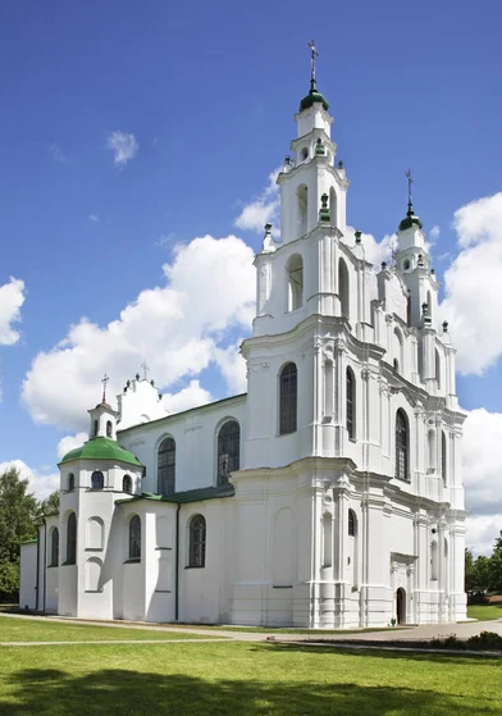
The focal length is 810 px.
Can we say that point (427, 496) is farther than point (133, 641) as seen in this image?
Yes

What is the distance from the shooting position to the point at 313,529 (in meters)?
36.0

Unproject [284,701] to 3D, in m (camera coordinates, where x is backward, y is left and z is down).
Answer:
(-12.10, -0.51, 5.13)

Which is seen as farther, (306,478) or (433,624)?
(433,624)

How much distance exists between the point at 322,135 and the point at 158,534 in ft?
76.0

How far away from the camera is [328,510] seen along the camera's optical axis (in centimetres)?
3655

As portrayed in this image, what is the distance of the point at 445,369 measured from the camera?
176 feet

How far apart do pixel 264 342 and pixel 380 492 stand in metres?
9.54

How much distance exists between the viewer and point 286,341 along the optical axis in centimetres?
4004

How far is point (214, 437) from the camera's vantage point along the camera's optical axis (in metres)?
46.3

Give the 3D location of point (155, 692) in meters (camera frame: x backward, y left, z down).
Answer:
(-12.92, 1.52, 5.33)

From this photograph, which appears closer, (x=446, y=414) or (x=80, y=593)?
(x=80, y=593)

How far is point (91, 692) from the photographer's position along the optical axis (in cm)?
1275

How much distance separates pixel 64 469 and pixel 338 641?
2460 centimetres

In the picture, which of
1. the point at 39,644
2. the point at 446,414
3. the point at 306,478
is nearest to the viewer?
the point at 39,644

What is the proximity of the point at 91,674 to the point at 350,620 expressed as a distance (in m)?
23.5

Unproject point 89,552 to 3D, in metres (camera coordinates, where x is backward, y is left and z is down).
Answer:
(-43.38, 8.68, 10.43)

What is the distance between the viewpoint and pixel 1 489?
7492cm

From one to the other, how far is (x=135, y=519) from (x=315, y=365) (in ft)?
44.6

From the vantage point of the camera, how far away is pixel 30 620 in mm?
36284

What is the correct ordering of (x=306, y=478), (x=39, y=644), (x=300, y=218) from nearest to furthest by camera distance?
(x=39, y=644) < (x=306, y=478) < (x=300, y=218)

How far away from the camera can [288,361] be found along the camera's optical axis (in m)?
39.8

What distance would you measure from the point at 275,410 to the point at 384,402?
24.2 feet
